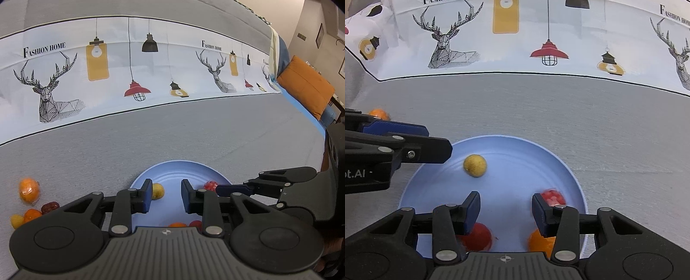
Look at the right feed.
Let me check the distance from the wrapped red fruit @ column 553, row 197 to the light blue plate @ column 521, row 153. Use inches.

2.8 inches

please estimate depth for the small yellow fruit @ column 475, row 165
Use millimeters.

225 millimeters

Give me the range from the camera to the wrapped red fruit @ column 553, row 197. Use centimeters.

19.2 centimeters

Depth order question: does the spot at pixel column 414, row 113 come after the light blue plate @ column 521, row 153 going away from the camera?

yes

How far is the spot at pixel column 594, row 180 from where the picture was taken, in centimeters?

23.4 centimeters

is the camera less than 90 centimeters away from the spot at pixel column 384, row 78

yes

